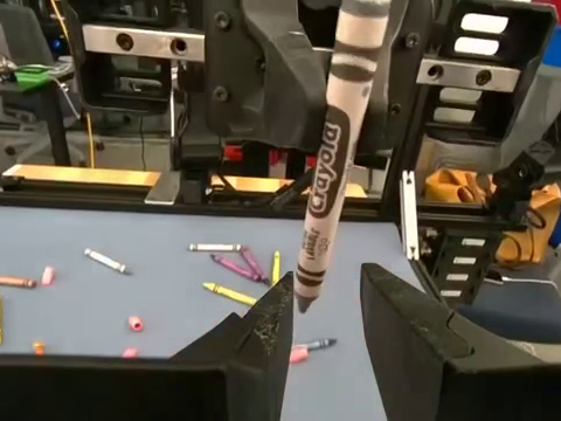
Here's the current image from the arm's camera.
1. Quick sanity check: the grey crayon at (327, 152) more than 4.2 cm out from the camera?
Yes.
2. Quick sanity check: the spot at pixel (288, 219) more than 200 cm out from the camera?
No.
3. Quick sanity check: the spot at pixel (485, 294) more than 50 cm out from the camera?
Yes.
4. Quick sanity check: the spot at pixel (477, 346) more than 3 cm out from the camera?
Yes.
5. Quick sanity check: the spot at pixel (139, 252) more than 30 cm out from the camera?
Yes.
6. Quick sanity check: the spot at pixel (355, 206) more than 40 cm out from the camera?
Yes.
